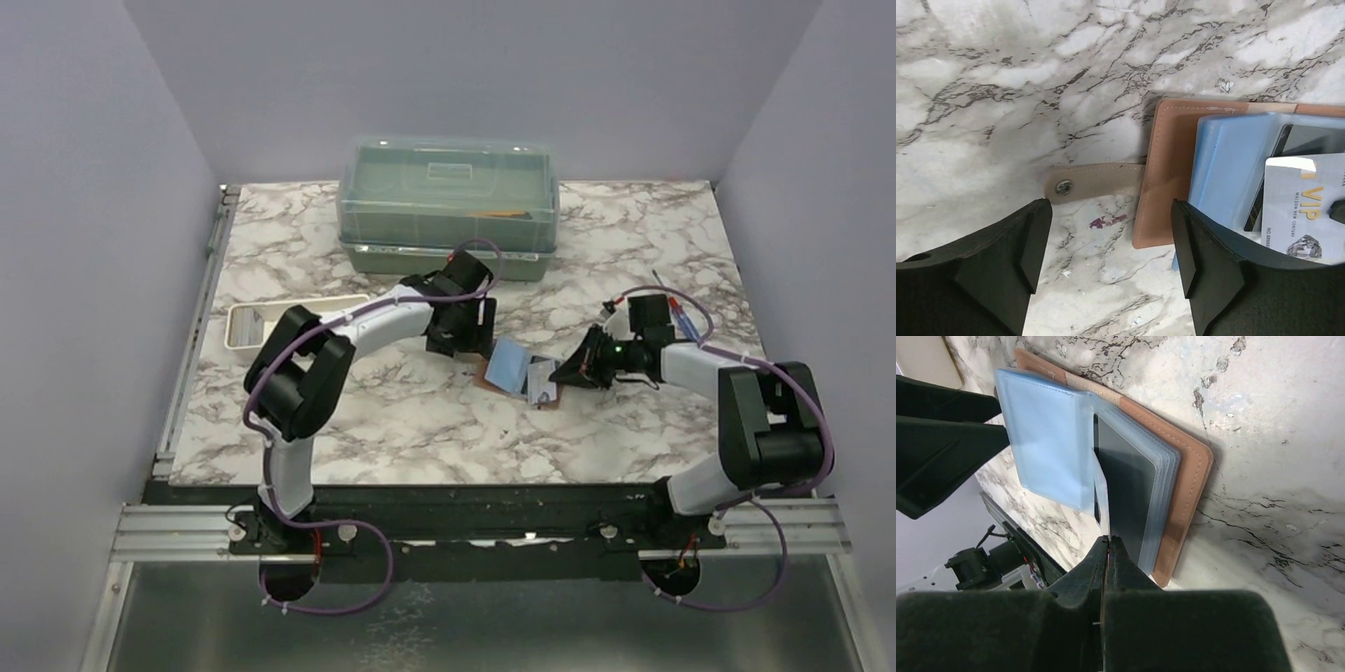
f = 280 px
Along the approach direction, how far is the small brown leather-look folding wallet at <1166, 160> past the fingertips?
3.1 cm

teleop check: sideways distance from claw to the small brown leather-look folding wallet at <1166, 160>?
right 3.3 cm

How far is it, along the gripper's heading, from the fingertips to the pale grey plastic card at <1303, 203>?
2.2 cm

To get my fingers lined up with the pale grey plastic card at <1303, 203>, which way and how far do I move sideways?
right 13.1 cm

